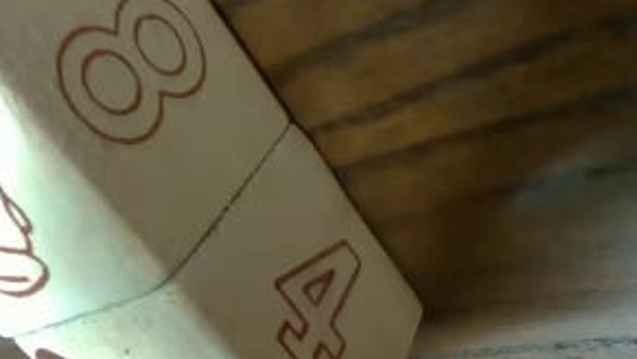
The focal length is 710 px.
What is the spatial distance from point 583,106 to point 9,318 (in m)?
0.06

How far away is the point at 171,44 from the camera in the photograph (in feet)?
0.24

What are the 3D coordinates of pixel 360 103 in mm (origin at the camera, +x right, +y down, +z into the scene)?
(5, -8, 79)

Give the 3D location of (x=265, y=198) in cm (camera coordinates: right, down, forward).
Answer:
(-0.6, 0.2, 7.6)

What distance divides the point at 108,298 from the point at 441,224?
0.129 feet

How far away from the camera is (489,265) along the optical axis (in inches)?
3.35

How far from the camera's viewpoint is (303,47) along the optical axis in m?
0.08

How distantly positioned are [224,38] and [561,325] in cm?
5.2

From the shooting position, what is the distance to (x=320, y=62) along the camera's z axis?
0.08 meters

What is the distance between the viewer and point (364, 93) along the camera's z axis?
7.8 cm

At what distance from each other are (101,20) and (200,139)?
14mm

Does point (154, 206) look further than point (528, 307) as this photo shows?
No

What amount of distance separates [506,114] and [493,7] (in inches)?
0.44

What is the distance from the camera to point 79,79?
6.3cm

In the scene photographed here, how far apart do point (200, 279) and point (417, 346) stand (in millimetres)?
42

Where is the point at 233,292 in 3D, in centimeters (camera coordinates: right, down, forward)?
(-0.8, 1.1, 7.0)

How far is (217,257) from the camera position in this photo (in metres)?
0.07

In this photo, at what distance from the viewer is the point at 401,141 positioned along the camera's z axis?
3.15 inches

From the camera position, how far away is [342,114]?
0.08 metres

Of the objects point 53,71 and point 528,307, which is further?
point 528,307
